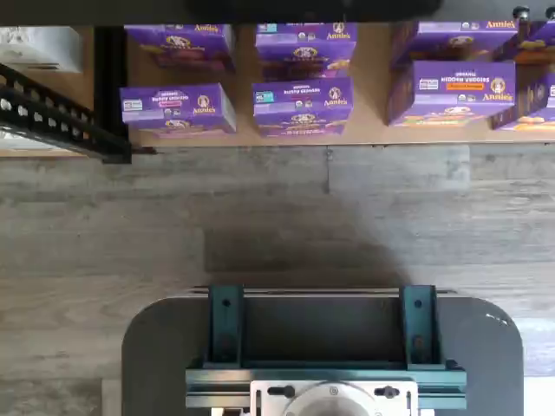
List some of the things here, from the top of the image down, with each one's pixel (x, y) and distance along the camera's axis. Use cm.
- purple cardboard box: [411, 41]; 77.7 cm
- purple cardboard box: [534, 42]; 77.3 cm
- purple cardboard box: [202, 47]; 79.2 cm
- white box: [50, 48]; 81.8 cm
- purple cardboard box: [286, 51]; 75.5 cm
- purple cardboard box: [428, 93]; 72.5 cm
- purple cardboard box: [317, 106]; 72.5 cm
- purple cardboard box: [534, 109]; 76.5 cm
- purple cardboard box: [173, 111]; 72.8 cm

